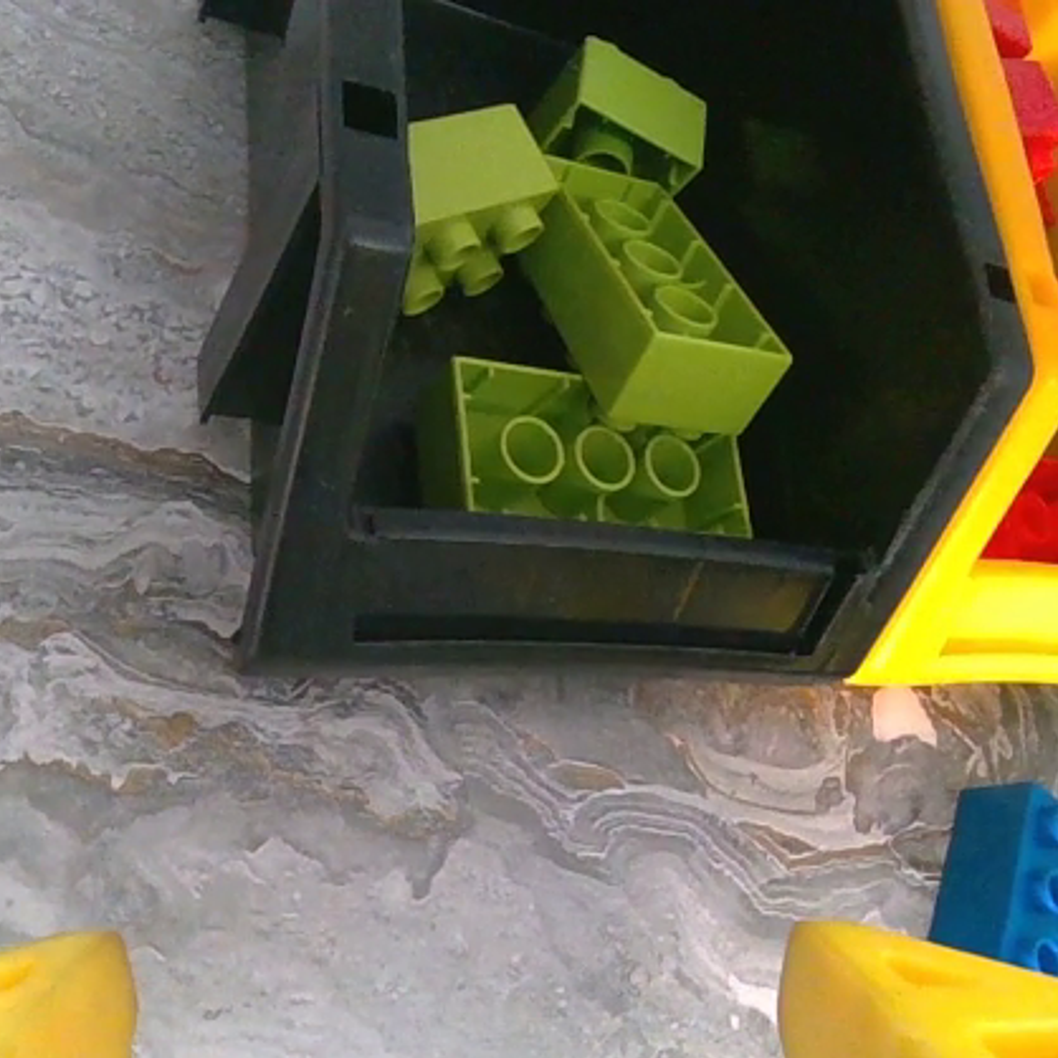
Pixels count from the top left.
### What is the maximum extent of the long lime green lego at (669, 342)?
A) 0.058 meters
B) 0.110 meters
C) 0.209 meters
A)

### dist the blue lego at (1028, 874) to the long lime green lego at (669, 342)?
A) 0.147 meters
B) 0.089 meters
A)

### Which has the larger depth value, the small lime green lego at (484, 183) or the blue lego at (1028, 874)?
A) the blue lego
B) the small lime green lego
A)

### distance from camera to the long lime green lego at (669, 342)?
A) 0.340 meters
B) 0.171 meters
C) 0.675 meters
B)

